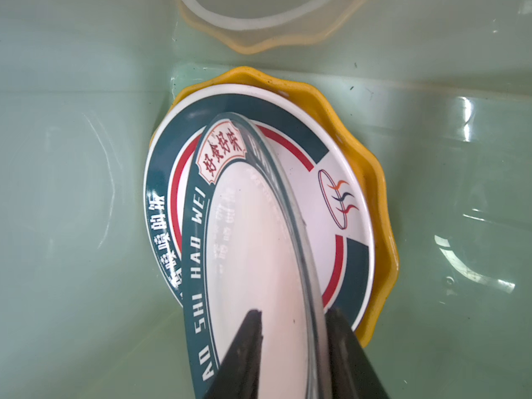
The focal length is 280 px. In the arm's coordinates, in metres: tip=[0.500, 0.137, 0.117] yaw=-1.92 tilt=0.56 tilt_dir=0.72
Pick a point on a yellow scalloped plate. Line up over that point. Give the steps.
Yellow scalloped plate: at (378, 202)
Spot straight below the gripper: (349, 238)
Error right in the image ≈ 0.014 m
Error up in the image ≈ 0.020 m
Image right, in the arm's axes = (cos(yaw), sin(yaw)) = (cos(-1.92), sin(-1.92)) = (-0.342, -0.940)
Image up, in the arm's axes = (-sin(yaw), cos(yaw)) = (0.940, -0.342)
Move = error right * image right + error up * image up = 0.014 * (-0.342, -0.940) + 0.020 * (0.940, -0.342) = (0.014, -0.020) m
Target = tip + move = (0.500, 0.137) + (0.014, -0.020) = (0.514, 0.117) m
Length of the move = sqrt(0.014^2 + (-0.020)^2) = 0.024 m
Lined up before moving (within 0.02 m)? 0.024 >= 0.02, so no
